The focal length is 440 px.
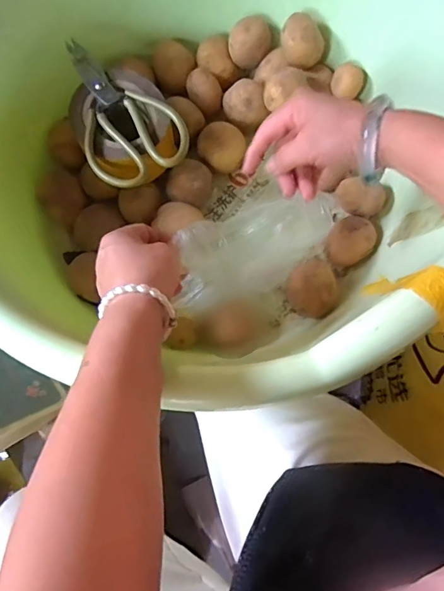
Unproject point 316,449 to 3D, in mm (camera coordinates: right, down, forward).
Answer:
(84, 137, 393)

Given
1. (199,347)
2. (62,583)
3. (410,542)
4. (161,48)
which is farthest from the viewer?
(161,48)

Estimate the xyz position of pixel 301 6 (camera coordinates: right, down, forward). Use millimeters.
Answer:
(105, -381, 583)

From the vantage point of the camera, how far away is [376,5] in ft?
1.701

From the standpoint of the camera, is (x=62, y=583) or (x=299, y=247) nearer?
(x=62, y=583)

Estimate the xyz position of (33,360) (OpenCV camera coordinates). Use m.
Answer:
(-0.151, 0.052, 0.355)

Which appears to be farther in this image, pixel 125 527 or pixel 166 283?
pixel 166 283

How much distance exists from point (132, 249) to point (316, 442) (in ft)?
0.770

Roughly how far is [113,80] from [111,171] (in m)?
0.114

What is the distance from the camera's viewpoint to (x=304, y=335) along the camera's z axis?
542mm

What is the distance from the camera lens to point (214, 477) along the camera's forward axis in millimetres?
470

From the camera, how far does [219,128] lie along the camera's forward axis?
1.903ft

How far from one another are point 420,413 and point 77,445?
0.438 metres

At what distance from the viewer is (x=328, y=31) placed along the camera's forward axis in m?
0.585

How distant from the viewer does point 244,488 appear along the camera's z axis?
46.7 cm

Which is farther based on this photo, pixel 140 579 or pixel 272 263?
pixel 272 263

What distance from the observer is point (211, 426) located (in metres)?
0.491

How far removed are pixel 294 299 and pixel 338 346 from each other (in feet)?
0.673

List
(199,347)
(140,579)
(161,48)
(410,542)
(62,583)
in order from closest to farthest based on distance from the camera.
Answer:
(62,583) < (140,579) < (410,542) < (199,347) < (161,48)

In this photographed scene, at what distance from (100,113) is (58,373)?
0.308 meters

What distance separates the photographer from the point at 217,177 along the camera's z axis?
60.0cm

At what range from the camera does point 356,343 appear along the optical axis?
0.327m

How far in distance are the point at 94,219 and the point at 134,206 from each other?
0.052 meters
